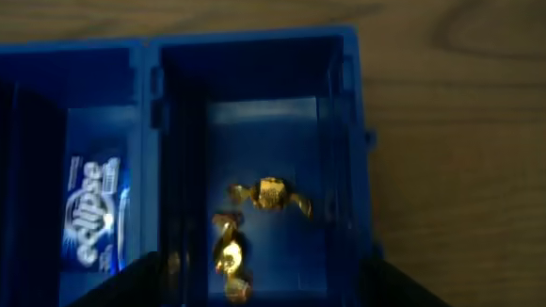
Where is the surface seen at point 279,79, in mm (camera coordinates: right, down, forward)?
(4, -44, 186)

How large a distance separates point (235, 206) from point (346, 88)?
11.0 centimetres

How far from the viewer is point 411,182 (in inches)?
8.42

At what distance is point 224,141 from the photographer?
0.699 feet

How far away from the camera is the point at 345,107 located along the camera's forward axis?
0.465ft

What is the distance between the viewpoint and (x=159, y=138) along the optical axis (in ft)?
0.453

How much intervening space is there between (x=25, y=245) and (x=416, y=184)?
250 millimetres

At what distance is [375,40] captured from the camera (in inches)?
9.04

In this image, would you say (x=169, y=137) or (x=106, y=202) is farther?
(x=106, y=202)

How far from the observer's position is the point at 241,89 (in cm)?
19.9

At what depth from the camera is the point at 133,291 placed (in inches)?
2.83

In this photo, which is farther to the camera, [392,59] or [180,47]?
[392,59]

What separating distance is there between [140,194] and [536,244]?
0.820 ft

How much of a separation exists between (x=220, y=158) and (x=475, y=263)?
0.609ft

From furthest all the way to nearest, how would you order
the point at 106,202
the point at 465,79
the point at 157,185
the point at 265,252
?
the point at 465,79 > the point at 265,252 > the point at 106,202 > the point at 157,185

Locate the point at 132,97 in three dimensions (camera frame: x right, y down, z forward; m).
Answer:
(-0.093, -0.037, 0.201)

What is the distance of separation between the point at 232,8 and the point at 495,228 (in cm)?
24.3

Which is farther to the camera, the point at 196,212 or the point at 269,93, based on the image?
the point at 269,93

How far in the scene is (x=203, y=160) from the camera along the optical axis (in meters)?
0.206

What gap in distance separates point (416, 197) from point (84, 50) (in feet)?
0.707

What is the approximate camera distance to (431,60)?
0.745 feet

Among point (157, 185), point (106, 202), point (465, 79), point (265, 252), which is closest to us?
point (157, 185)

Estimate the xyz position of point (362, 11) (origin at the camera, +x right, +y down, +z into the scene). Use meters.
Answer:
(0.067, -0.106, 0.233)
